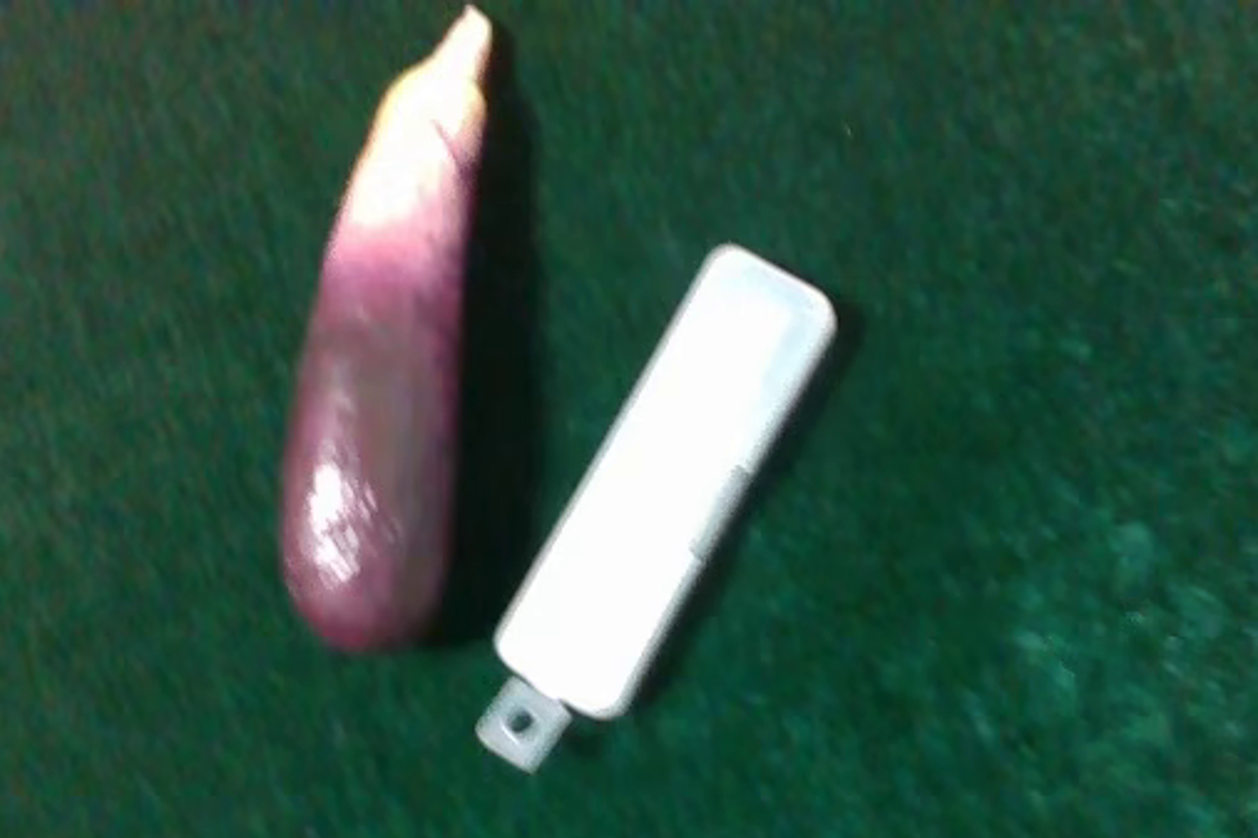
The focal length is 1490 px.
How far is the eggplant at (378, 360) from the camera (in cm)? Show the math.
Actual size ~ 15.8 cm
Edge pixels: (354, 649), (402, 76)
Size in pixels = sqrt((402 - 354)**2 + (649 - 76)**2) = 575 px
Depth = focal length * actual size / size in pixels = 1490 * 15.8 / 575 = 40.9 cm
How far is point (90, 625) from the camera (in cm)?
43.0
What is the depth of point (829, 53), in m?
0.42
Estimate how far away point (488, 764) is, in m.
0.41
